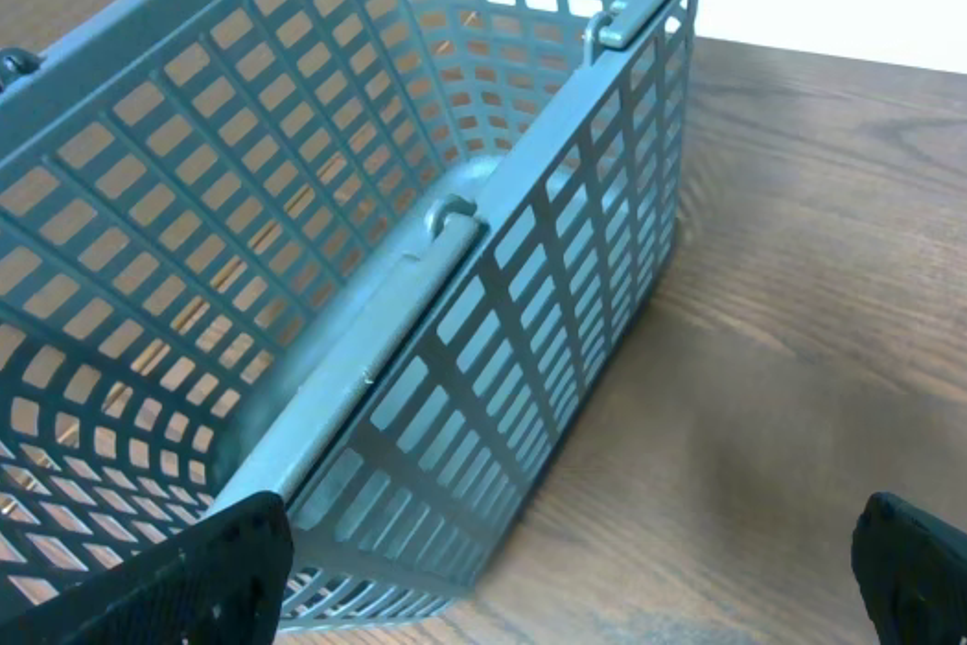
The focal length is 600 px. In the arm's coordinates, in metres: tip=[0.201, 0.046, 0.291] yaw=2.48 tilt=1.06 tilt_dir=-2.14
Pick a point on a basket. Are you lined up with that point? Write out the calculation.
Basket: at (328, 177)
Going straight down, the gripper lands: below the picture
Offset right in the picture ≈ -0.215 m
Offset up in the picture ≈ 0.313 m
Picture right, in the arm's axes = (cos(yaw), sin(yaw)) = (cos(2.48), sin(2.48)) = (-0.789, 0.614)
Picture up, in the arm's axes = (-sin(yaw), cos(yaw)) = (-0.614, -0.789)
Move = offset right × picture right + offset up × picture up = -0.215 × (-0.789, 0.614) + 0.313 × (-0.614, -0.789) = (-0.023, -0.379) m
New position = tip + move = (0.201, 0.046) + (-0.023, -0.379) = (0.178, -0.333) m
Distance to move = √((-0.023)² + (-0.379)²) = 0.380 m
Lined up (within 0.02 m)? 0.380 ≥ 0.02, so no
